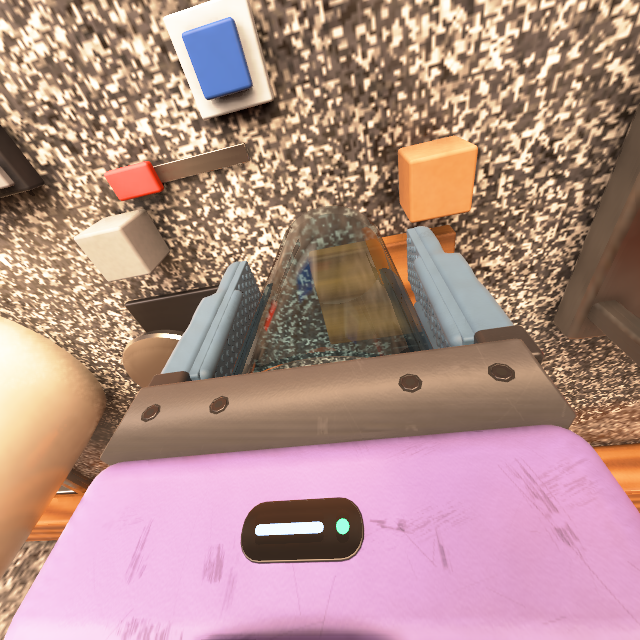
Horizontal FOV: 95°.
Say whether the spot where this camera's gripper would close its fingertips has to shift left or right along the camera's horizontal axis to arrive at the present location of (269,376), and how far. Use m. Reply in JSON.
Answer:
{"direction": "left", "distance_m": 0.017}

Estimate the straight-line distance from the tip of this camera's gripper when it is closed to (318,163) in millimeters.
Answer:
163

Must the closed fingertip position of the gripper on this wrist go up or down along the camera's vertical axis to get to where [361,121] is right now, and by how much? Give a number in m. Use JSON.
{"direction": "up", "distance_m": 0.140}

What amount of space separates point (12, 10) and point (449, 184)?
0.339 meters

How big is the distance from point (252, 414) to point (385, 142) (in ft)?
0.881

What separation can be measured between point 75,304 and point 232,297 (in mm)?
378

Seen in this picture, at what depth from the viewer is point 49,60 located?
0.729 ft

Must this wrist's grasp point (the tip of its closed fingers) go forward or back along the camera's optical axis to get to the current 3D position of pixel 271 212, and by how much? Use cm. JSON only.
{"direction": "forward", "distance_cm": 14.3}

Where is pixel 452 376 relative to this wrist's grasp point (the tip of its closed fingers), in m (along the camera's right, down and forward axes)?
(0.023, 0.038, -0.092)

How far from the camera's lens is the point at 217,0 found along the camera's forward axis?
19.2 cm

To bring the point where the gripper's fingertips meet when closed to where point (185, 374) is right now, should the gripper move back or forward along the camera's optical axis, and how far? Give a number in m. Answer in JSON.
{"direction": "back", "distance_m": 0.060}

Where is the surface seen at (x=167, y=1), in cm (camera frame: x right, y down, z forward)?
(-10.6, -22.1, 20.1)

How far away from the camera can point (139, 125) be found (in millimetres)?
248

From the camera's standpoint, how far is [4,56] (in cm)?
22.1

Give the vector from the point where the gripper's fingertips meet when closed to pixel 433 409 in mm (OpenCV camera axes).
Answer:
(17, 44, -96)

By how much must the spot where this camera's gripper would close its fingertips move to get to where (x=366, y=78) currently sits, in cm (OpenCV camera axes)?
(3.2, -16.1, 7.4)

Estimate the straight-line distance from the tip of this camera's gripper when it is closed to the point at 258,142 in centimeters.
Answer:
17.6

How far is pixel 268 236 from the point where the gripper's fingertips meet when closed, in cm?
18.2

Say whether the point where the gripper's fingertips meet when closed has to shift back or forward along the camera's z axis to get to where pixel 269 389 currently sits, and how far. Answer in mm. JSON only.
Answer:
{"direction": "back", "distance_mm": 84}

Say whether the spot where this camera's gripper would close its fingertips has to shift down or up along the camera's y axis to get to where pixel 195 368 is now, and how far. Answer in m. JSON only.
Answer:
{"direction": "down", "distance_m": 0.042}
